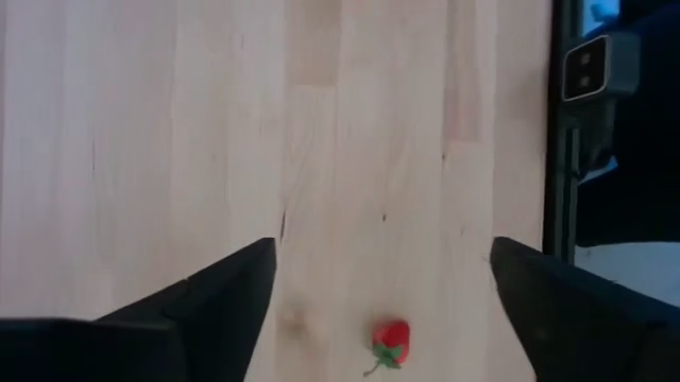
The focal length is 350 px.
Query: Say the depth of the small strawberry seen at (390, 342).
Result: 278 millimetres.
Query: Distance of the spot at (397, 357) from the lens?
Result: 276 millimetres.
Query: Looking at this photo, what's the depth of the spot at (315, 83)?
Result: 295 millimetres.
Query: Checking: how far is the spot at (550, 350) from my camera right now?
Result: 70 millimetres.
Query: Looking at this photo, what's the depth of the spot at (190, 200)?
Result: 288 millimetres.
Query: Estimate the camera's range to the spot at (272, 267).
Result: 104 millimetres.
Query: what depth is the spot at (232, 90) at
Result: 290 millimetres.
Query: How far back from the lens is the spot at (372, 44)?
Result: 297 millimetres.
